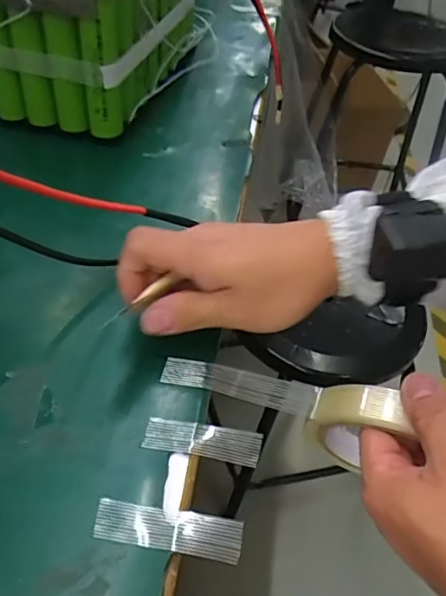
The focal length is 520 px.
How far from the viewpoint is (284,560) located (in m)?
0.785

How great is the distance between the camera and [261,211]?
137.8 cm

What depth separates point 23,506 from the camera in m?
0.264

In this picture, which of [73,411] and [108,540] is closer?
[108,540]

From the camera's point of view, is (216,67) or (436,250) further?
(216,67)

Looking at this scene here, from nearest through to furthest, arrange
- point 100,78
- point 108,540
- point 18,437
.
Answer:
point 108,540
point 18,437
point 100,78

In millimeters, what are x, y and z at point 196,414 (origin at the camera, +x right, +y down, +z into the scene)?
(-16, 70, 312)

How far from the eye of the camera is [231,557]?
25.2cm

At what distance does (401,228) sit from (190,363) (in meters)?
0.151

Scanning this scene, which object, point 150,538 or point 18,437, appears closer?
point 150,538

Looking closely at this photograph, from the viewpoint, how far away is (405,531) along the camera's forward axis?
254mm

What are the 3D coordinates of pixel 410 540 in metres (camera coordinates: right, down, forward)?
(0.089, 0.116, 0.252)

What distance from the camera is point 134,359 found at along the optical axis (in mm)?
335

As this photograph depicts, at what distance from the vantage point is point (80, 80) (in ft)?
1.550

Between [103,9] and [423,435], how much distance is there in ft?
1.307

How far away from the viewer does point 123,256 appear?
316 millimetres

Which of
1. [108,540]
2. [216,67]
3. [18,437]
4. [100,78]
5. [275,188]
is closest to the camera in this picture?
[108,540]

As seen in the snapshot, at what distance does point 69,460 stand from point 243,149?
1.122ft

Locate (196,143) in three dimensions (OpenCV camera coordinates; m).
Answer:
(-0.028, -0.156, 0.527)

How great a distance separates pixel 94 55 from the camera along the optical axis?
0.457 meters

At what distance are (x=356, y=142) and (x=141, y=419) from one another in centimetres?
159.4

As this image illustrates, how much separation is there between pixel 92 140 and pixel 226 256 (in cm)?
28.3

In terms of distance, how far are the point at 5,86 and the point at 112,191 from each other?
14.8cm
